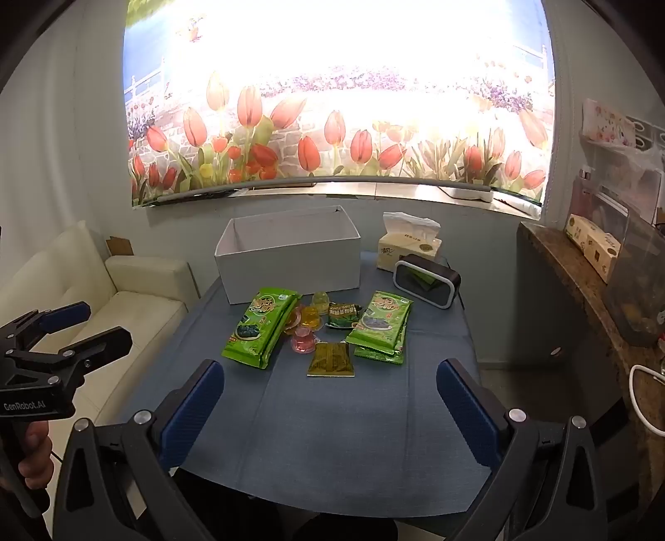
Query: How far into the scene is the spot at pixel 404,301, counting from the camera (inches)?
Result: 18.2 inches
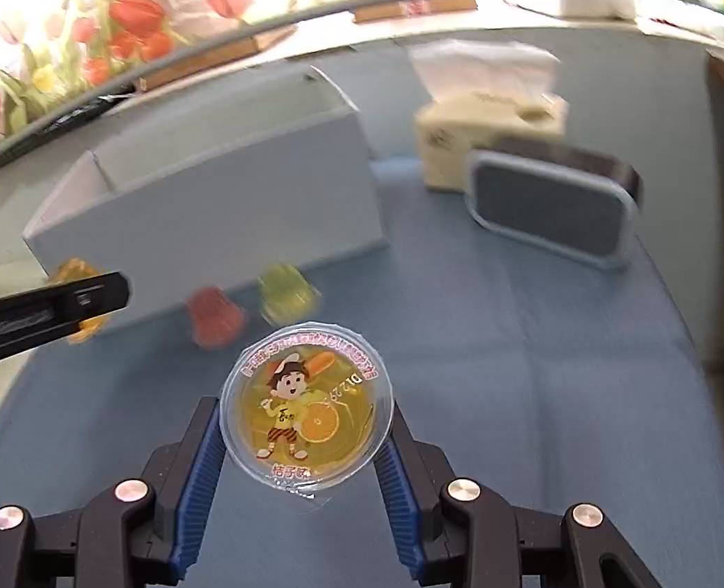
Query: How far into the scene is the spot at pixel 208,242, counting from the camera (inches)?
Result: 12.5 inches
